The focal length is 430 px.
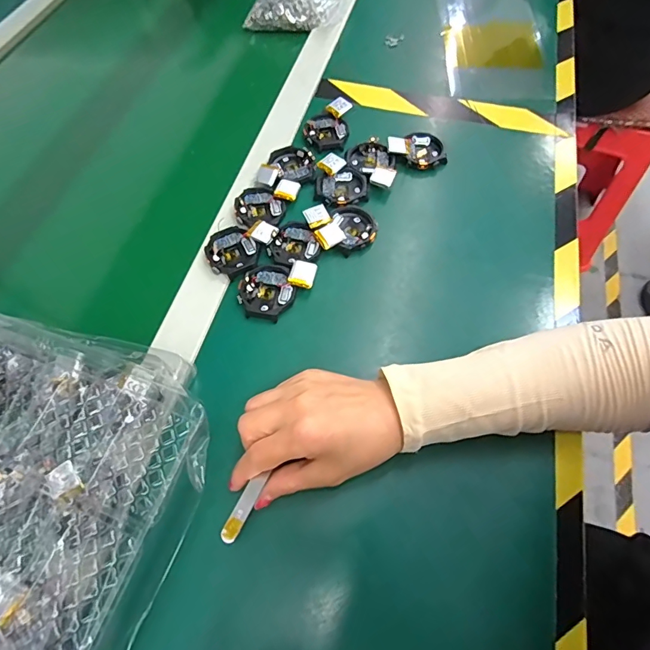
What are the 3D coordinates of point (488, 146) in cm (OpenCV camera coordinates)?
(17.5, -19.2, 46.5)

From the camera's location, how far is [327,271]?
15.59 inches

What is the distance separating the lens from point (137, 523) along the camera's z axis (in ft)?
0.806

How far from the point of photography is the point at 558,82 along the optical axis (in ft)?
1.739

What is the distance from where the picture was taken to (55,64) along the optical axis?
80.5cm

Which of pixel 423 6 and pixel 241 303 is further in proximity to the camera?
pixel 423 6

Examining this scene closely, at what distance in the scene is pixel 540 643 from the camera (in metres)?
0.270

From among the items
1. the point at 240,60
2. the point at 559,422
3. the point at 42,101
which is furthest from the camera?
the point at 240,60

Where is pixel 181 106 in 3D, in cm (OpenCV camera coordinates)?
(-31.2, -47.4, 92.0)

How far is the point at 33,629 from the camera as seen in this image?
0.234 meters

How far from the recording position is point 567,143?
47.4cm

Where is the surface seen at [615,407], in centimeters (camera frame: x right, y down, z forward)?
(18.9, 5.3, 28.9)

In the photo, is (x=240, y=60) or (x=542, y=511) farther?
(x=240, y=60)

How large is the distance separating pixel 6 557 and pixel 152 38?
0.965m

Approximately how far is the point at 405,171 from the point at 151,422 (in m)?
0.347

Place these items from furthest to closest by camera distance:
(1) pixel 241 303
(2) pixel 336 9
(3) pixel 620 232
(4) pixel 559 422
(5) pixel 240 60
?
(3) pixel 620 232
(5) pixel 240 60
(2) pixel 336 9
(1) pixel 241 303
(4) pixel 559 422

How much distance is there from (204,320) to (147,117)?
2.443 feet

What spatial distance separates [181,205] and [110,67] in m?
0.296

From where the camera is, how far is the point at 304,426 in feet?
0.867

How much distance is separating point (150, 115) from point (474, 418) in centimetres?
92.8

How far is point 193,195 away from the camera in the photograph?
96.0cm

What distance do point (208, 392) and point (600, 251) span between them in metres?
1.400
